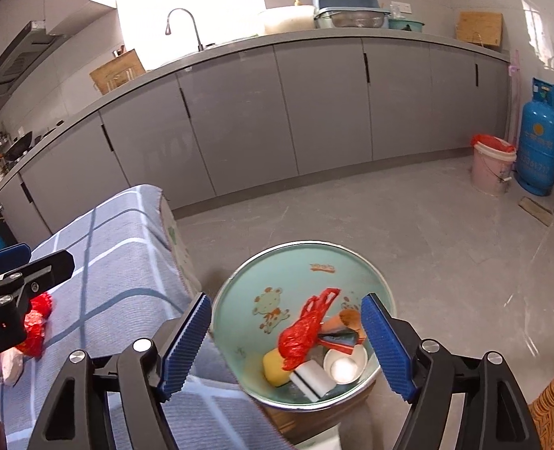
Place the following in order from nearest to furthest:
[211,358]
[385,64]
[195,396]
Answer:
[195,396], [211,358], [385,64]

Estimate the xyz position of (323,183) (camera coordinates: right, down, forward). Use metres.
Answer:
(0.240, -0.214, 1.259)

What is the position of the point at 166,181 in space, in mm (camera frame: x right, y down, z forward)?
(-545, -220, 1128)

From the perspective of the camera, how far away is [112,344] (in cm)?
15.3

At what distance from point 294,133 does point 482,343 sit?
1103 mm

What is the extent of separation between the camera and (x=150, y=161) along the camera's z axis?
3.465 feet

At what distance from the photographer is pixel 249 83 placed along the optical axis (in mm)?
923

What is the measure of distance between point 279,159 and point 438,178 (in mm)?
858

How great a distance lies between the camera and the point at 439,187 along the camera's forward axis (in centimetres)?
105.1

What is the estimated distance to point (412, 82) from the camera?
37.81 inches

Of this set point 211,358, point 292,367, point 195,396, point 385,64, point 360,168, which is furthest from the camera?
point 360,168

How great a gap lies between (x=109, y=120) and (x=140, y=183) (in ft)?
1.214

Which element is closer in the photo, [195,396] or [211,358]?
[195,396]

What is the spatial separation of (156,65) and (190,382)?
1697 mm

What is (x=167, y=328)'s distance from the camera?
82 millimetres

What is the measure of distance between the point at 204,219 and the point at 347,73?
99.0cm

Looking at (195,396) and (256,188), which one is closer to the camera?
(195,396)

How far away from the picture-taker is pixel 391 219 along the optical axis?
37.36 inches

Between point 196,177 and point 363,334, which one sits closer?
point 363,334

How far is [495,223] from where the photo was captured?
0.769 metres

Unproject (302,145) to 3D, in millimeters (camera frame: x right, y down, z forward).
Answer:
(118, -377, 1127)

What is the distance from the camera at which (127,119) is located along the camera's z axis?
2.992 feet

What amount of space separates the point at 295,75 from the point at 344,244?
740mm
